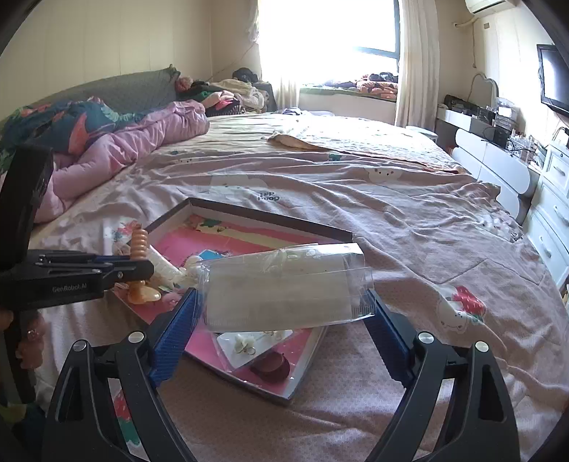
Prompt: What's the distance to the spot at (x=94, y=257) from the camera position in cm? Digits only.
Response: 15.4

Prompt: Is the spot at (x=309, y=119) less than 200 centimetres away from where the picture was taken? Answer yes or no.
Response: yes

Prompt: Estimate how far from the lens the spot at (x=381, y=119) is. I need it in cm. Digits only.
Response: 227.6

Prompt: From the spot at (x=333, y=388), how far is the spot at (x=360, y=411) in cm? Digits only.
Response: 3.5

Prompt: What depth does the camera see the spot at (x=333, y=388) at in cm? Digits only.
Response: 16.3

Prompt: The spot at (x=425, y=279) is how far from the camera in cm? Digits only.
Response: 23.0

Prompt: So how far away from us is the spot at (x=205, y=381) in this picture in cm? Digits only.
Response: 16.4

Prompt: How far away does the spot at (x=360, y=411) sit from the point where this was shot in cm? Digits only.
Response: 13.6

